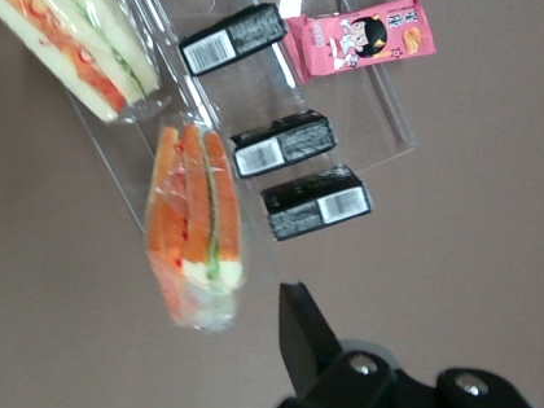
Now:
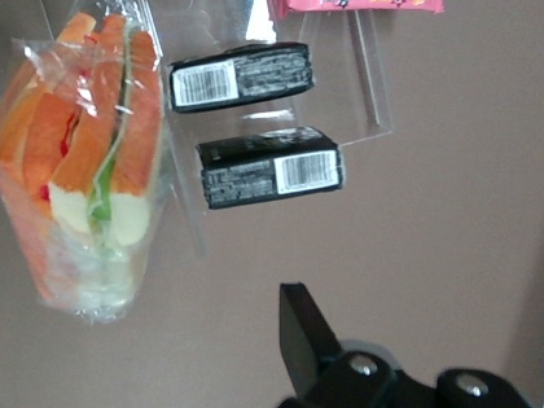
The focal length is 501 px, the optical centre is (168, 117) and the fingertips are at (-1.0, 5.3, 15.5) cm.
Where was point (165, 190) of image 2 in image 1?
[247, 244]
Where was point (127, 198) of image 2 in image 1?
[229, 263]
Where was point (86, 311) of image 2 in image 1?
[205, 326]
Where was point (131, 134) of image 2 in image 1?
[222, 221]
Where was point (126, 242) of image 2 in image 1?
[230, 284]
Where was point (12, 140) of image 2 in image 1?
[155, 236]
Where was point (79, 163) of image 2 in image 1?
[196, 245]
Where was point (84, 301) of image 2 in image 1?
[203, 319]
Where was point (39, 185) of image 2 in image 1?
[175, 260]
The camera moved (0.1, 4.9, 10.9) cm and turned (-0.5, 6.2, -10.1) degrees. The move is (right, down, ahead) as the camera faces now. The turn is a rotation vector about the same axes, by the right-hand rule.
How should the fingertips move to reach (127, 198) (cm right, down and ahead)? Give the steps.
Same point in image 1: (229, 263)
Lens distortion: small
Corrected for the turn = (229, 263) rotated by (0.5, -6.2, 10.1) degrees = (149, 261)
Parallax in y = 261 - 198 = 63 px
Pixels from centre = 261 - 117 = 144 px
Depth = (focal length * move down - pixels from centre * move ahead) / parallax = (501 * 4.9 - 144 * 10.9) / 63 = (2454.9 - 1569.6) / 63 = 885.3 / 63 = 14.1 cm
Right of the camera = (x - centre x) * depth / focal length = (127 - 168) * 14.1 / 501 = -1.2 cm
Down from the camera = (y - centre y) * depth / focal length = (198 - 117) * 14.1 / 501 = 2.3 cm
From the fingertips = (right, down, depth) - fingertips = (-1.2, 2.3, 14.1) - (-1.0, 5.3, 15.5) = (-0.2, -3.0, -1.4) cm
If I closed now, would that point be between the fingertips? no
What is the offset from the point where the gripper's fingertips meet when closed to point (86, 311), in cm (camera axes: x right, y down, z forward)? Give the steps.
Same point in image 1: (205, 326)
Lens distortion: small
Corrected for the turn = (205, 326) rotated by (0.5, -6.2, 10.1) degrees = (114, 320)
Parallax in x = 114 - 86 = 28 px
Pixels from centre = 114 - 168 = -54 px
Depth = (focal length * move right - pixels from centre * move ahead) / parallax = (501 * 0.1 - (-54) * 10.9) / 28 = (50.1 - (-588.6)) / 28 = 638.7 / 28 = 22.8 cm
Right of the camera = (x - centre x) * depth / focal length = (86 - 168) * 22.8 / 501 = -3.7 cm
Down from the camera = (y - centre y) * depth / focal length = (311 - 117) * 22.8 / 501 = 8.8 cm
From the fingertips = (right, down, depth) - fingertips = (-3.7, 8.8, 22.8) - (-1.0, 5.3, 15.5) = (-2.7, 3.5, 7.3) cm
If I closed now, would that point be between the fingertips? no
